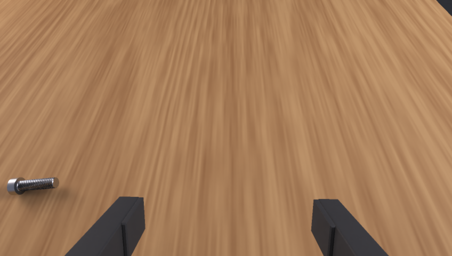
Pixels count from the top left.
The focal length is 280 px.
in-plane offset from the gripper axis to pixel (398,23) (cm; count right and up as positive): [18.9, 11.0]
sideways move to the bolt (cm; positive means right): -14.1
the bolt depth estimate (cm): 20.1
